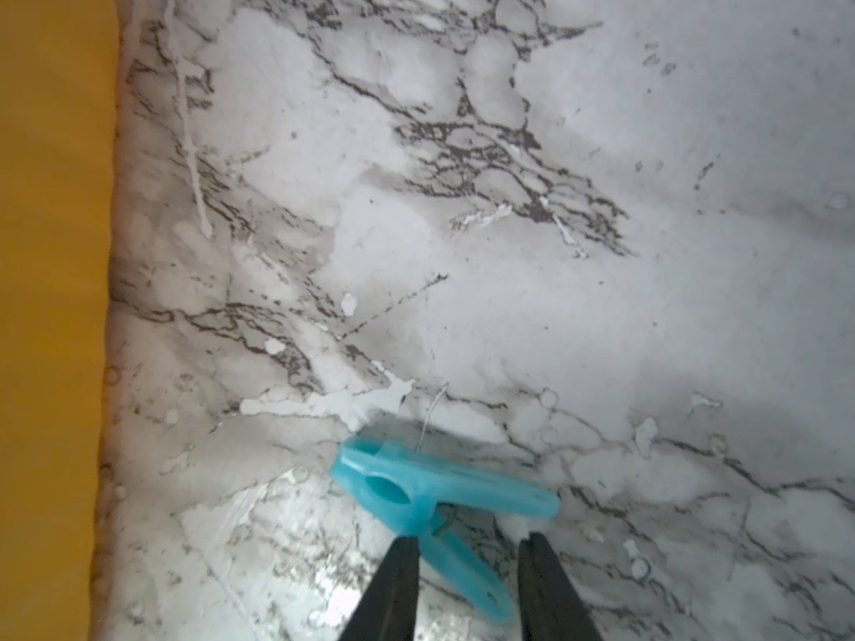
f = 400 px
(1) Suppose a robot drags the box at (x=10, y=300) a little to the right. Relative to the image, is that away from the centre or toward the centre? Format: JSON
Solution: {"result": "toward the centre"}
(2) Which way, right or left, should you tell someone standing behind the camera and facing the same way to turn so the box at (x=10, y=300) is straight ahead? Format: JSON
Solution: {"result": "left"}
